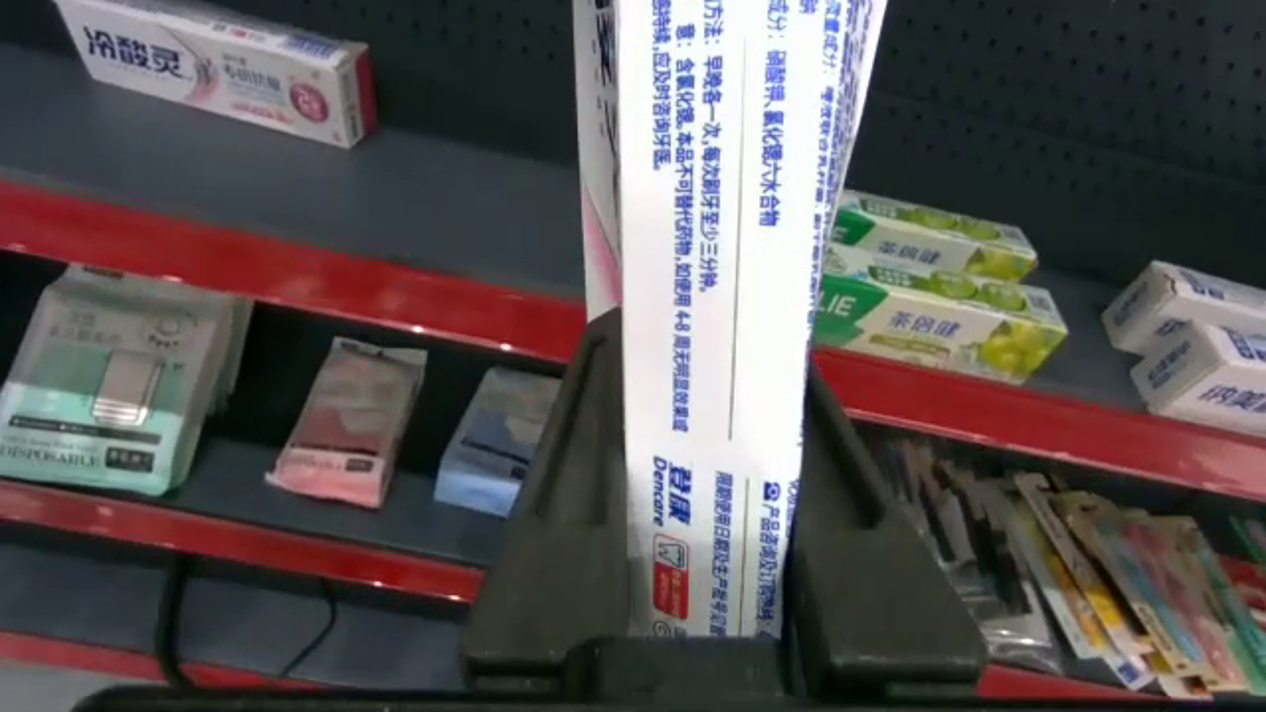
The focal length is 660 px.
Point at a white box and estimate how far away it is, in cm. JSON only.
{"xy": [1197, 376], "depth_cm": 38.9}
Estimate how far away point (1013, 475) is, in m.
0.844
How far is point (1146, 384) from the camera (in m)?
0.423
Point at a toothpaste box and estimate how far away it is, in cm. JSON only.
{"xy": [226, 62], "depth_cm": 43.3}
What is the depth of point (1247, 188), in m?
0.611
